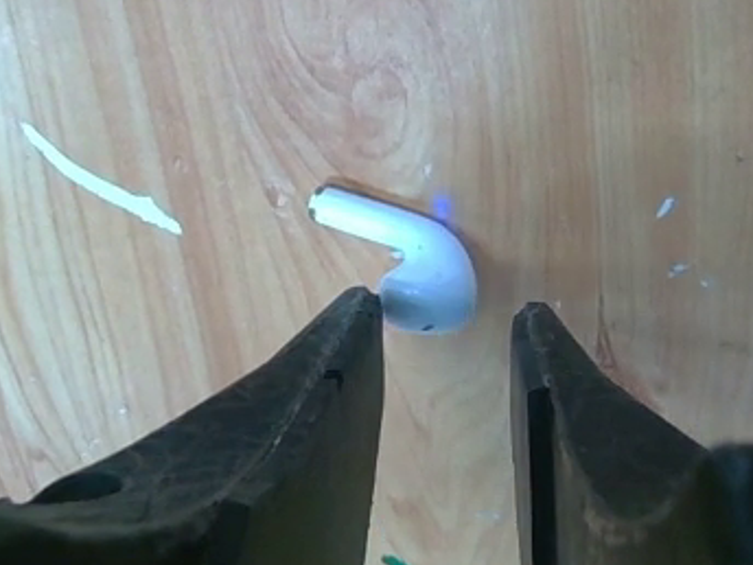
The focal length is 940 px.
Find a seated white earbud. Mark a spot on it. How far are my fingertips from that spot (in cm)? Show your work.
Where the fingertips would meet: pixel (443, 316), depth ≈ 14.9 cm
Seated white earbud: pixel (430, 285), depth ≈ 15.6 cm
Ahead = object depth − fingertip depth = 15.6 − 14.9 = 0.7 cm
Right of the fingertips ≈ -0.3 cm
Down from the fingertips ≈ -0.4 cm
Straight-line distance = √(ahead² + right² + down²) = √(0.7² + (-0.3)² + (-0.4)²) = 0.9 cm
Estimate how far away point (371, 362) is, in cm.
14.1
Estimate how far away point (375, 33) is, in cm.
14.3
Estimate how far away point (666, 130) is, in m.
0.138
